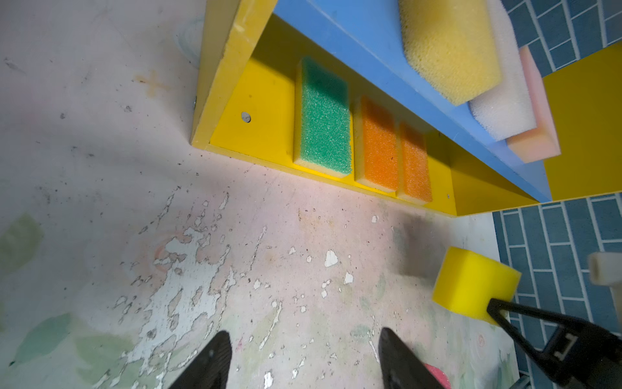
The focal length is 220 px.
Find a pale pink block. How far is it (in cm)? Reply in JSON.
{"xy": [534, 145], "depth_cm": 23.0}
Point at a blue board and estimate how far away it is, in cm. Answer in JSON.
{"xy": [353, 29], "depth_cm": 9.9}
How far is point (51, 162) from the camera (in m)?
0.141
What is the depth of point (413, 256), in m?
0.361
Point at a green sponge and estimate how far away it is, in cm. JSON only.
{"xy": [322, 150], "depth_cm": 23.5}
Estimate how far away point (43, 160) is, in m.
0.139
